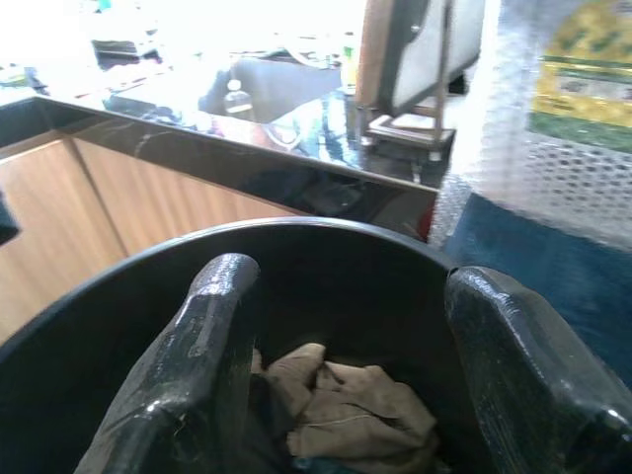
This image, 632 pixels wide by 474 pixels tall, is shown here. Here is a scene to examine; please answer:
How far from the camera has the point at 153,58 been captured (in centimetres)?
130.0

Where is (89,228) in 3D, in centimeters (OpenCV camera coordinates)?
(-74.8, -2.4, 128.8)

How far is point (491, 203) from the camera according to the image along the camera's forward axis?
325mm

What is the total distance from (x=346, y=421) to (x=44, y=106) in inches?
47.08

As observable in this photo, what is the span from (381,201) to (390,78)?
0.517 ft

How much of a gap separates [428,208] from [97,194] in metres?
1.093

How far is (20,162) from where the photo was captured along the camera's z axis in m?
1.071

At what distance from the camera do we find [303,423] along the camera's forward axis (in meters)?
0.328

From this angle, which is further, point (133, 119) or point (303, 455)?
point (133, 119)

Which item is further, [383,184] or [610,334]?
[383,184]

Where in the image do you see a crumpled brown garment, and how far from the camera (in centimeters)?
(346, 405), 33.1 centimeters

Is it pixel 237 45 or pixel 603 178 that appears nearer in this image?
pixel 603 178

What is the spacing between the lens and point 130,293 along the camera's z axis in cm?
29.0

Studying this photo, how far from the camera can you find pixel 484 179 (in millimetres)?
317

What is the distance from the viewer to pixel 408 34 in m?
0.417

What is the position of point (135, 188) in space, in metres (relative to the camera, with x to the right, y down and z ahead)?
(-0.461, -0.120, 0.996)

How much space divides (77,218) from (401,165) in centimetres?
112.7

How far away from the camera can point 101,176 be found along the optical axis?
3.603ft
